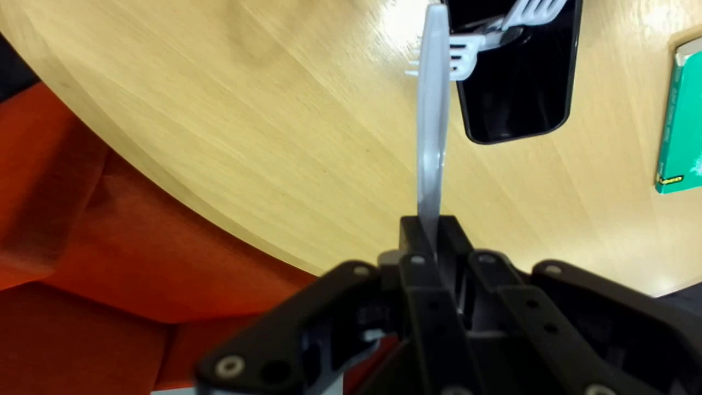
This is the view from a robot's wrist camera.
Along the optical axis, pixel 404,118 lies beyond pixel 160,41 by 7 centimetres.
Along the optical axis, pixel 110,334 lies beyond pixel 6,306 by 20 centimetres.
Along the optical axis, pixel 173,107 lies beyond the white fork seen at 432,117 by 24 centimetres.
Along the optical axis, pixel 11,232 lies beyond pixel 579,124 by 13 centimetres.
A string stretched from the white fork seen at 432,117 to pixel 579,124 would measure 33 centimetres.
